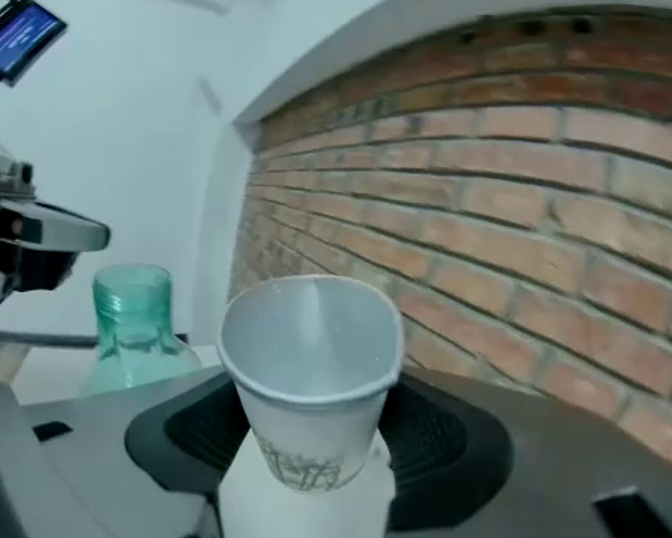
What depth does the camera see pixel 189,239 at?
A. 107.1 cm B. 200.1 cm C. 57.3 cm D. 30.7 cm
A
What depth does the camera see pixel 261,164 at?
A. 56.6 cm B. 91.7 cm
B
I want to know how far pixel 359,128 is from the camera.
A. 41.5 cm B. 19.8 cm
A
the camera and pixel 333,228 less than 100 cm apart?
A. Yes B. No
A
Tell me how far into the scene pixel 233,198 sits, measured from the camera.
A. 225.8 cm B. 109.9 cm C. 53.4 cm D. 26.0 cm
B
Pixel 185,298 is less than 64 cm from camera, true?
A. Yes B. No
B
